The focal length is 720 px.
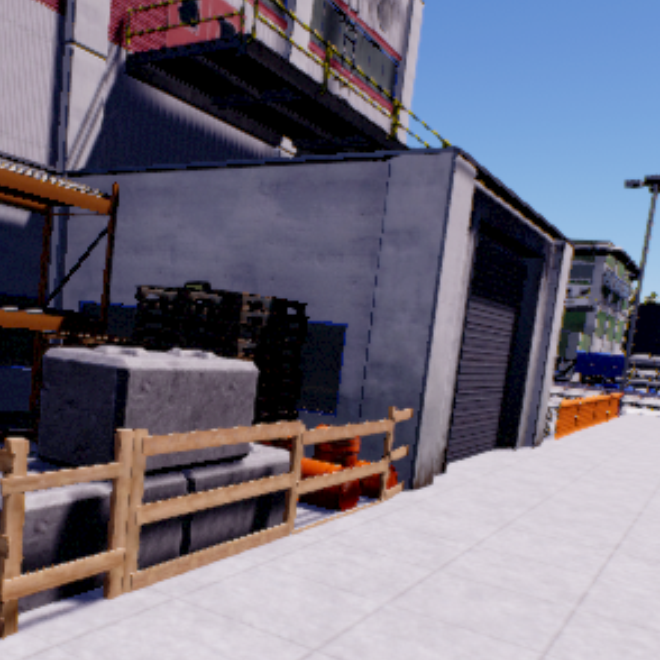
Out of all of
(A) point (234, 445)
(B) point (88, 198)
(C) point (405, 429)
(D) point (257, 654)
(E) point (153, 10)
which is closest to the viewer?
(D) point (257, 654)

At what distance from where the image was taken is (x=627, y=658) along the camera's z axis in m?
5.47

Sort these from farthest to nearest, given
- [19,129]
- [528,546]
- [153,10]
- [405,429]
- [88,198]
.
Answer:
[153,10]
[19,129]
[88,198]
[405,429]
[528,546]

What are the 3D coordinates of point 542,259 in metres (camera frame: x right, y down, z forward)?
(4.56, -1.43, 17.12)

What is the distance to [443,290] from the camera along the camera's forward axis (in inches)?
432

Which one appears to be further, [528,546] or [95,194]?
[95,194]

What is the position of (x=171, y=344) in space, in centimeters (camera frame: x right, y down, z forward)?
(-241, 25, 1059)

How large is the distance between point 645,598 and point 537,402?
36.2ft

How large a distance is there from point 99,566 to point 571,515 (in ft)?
24.8

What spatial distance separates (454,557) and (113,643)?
4.16m

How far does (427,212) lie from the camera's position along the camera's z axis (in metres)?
10.9

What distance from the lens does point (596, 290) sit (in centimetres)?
8191

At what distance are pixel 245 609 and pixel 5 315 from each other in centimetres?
793

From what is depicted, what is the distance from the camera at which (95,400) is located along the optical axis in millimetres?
5542

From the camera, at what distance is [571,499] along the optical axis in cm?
1171

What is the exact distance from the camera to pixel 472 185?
38.0 feet

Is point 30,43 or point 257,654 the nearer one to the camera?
point 257,654

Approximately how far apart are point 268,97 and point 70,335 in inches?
351

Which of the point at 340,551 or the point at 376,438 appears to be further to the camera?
the point at 376,438

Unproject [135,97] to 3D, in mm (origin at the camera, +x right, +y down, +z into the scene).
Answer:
(-4449, -5120, 16433)

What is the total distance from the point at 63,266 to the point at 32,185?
3.18 m

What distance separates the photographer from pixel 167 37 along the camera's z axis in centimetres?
1718

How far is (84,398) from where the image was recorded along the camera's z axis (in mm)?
5599
